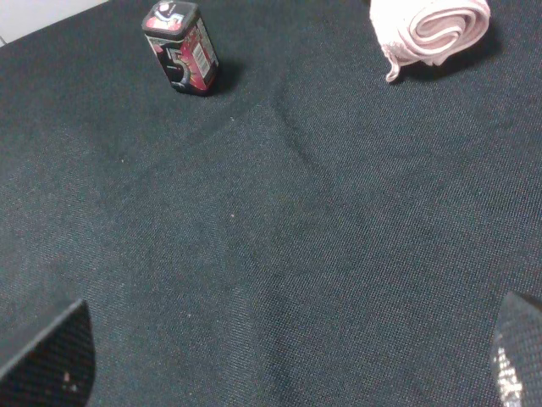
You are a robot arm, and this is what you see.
I need to know which is nearer the camera, the spot at pixel (x=219, y=195) or the spot at pixel (x=477, y=376).
Answer: spot at pixel (x=477, y=376)
Checking: how far is the spot at pixel (x=270, y=174) from my camera right now (centimetres)?
Answer: 44.3
what depth is the spot at pixel (x=417, y=25) at
Report lengths in centimetres.
Answer: 42.2
the depth at the spot at pixel (x=319, y=235) (centimetres)?
Answer: 40.1
Estimate the distance between the camera and the spot at pixel (x=294, y=215). Report lengths in centimetres.
Answer: 41.6
